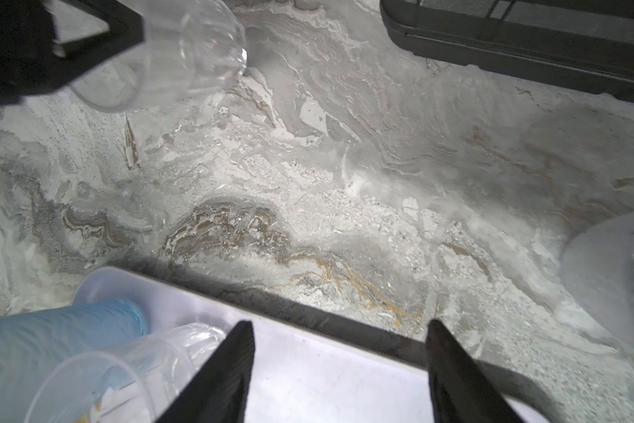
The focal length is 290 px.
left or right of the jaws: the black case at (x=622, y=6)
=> right
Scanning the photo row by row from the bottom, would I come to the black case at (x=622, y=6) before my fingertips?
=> no
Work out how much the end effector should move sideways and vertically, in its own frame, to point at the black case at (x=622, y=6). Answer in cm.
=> 15.7 right, 9.1 up
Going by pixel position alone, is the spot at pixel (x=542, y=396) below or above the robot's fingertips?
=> below
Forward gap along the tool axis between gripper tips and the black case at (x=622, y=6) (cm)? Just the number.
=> 12.5
